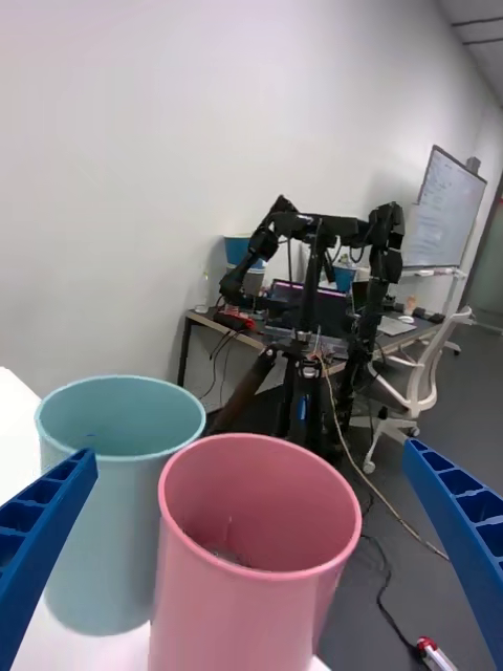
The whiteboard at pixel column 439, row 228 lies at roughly 3484 mm from the camera.
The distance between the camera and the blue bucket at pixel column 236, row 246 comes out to 1958 mm.
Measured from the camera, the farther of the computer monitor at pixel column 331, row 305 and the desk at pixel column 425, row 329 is the desk.
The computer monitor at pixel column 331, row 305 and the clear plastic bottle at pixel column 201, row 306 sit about 649 mm from each other.
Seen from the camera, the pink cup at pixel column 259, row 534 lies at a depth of 435 mm.
